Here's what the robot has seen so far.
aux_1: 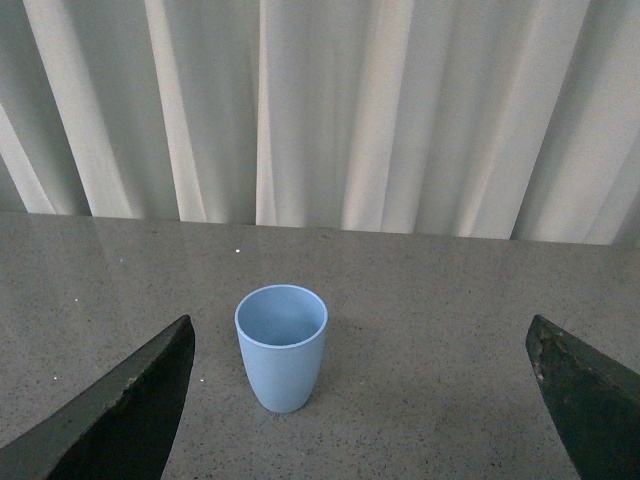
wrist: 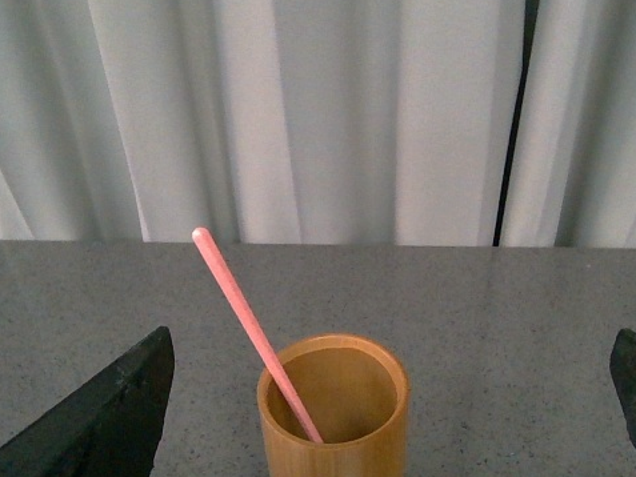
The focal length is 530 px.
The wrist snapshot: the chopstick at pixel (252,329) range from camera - 25.6 centimetres
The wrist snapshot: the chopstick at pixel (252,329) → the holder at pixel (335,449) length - 6.8 centimetres
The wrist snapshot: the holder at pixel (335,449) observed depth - 24.8 centimetres
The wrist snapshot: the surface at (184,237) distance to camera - 67.2 centimetres
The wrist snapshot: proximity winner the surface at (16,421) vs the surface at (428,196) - The surface at (16,421)
